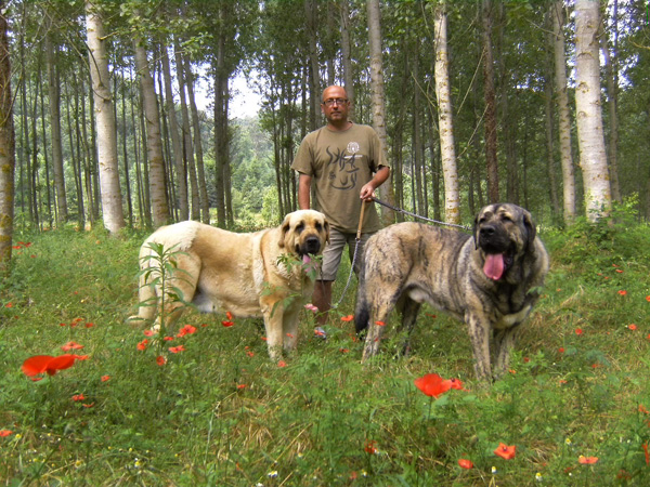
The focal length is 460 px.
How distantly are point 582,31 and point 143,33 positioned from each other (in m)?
7.93

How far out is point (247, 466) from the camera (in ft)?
6.31

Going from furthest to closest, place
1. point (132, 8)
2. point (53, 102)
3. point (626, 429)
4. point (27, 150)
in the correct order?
point (27, 150)
point (53, 102)
point (132, 8)
point (626, 429)

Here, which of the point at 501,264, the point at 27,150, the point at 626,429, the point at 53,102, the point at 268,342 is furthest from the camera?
the point at 27,150

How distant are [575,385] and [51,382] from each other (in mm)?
3261

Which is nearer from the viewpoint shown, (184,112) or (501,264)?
(501,264)

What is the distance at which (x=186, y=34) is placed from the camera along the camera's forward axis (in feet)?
57.6

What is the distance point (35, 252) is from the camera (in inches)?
282

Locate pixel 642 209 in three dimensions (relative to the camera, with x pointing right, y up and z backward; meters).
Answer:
(23.69, 2.54, -34.19)

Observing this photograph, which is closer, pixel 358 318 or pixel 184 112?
pixel 358 318

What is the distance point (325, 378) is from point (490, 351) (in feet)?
7.20

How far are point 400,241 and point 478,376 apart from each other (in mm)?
1372

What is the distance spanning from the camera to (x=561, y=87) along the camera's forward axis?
13.7m

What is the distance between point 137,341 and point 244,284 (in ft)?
5.05

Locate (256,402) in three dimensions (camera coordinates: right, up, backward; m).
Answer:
(-0.41, -0.94, -2.71)

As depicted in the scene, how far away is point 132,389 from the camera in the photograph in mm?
2510

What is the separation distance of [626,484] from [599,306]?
4300mm

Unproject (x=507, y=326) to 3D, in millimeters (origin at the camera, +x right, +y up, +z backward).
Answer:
(1484, -674, -3729)

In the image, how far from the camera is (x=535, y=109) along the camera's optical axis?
24.1 meters

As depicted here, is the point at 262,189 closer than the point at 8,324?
No

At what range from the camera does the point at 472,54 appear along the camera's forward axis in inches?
844

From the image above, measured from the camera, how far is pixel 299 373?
2.58 meters

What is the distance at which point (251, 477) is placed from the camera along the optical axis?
1903mm
